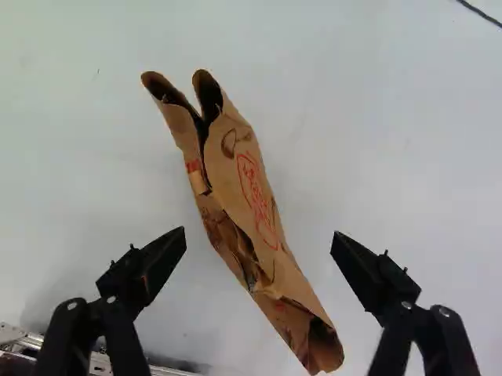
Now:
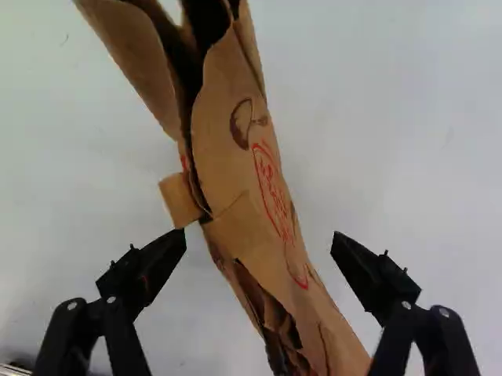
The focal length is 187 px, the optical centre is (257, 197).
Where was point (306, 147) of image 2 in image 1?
[287, 155]
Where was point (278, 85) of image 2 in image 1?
[263, 107]
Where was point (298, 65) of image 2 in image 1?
[279, 91]
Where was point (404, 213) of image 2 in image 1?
[372, 208]
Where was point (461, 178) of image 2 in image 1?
[423, 179]
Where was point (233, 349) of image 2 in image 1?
[230, 325]
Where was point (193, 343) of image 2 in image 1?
[196, 318]
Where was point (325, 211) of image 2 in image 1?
[305, 207]
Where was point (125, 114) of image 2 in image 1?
[145, 131]
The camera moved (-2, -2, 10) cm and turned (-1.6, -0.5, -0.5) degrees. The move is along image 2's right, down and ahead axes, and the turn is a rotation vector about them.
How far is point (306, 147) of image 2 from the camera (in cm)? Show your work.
Match in image 1: (287, 155)
Lens distortion: small
Without the rotation = (287, 155) rotated by (1.6, 0.5, 0.5) degrees = (289, 150)
Shift in x = 289 - 306 = -17 px
Pixels from centre = 289 - 257 = 32 px
Depth = (focal length × move right - pixels from centre × move ahead) / shift = (187 × (-2) - 32 × 10) / (-17) = (-374 - 320) / (-17) = -694 / (-17) = 40.8 cm
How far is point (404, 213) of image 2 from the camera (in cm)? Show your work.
Match in image 1: (372, 208)
Lens distortion: small
Without the rotation = (372, 208) rotated by (1.6, 0.5, 0.5) degrees = (374, 204)
Shift in x = 374 - 404 = -30 px
Pixels from centre = 374 - 257 = 117 px
Depth = (focal length × move right - pixels from centre × move ahead) / shift = (187 × (-2) - 117 × 10) / (-30) = (-374 - 1170) / (-30) = -1544 / (-30) = 51.5 cm
